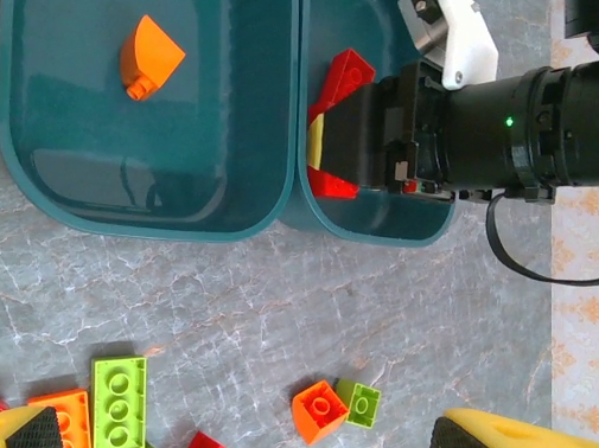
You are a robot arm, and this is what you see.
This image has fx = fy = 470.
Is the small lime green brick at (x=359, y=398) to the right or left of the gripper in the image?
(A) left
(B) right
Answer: B
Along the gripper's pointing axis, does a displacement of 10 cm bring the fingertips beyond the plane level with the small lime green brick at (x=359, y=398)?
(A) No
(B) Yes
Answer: A
